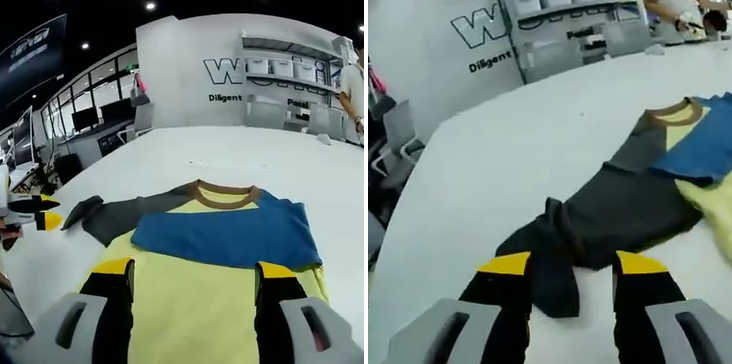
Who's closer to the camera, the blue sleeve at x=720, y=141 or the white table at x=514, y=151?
blue sleeve

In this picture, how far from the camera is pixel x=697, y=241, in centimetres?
15.4

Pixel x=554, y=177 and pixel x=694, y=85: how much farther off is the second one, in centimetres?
11.5

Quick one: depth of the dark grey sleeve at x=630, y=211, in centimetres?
20.6

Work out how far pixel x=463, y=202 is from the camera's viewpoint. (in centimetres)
32.4

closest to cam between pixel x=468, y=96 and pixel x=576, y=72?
pixel x=576, y=72

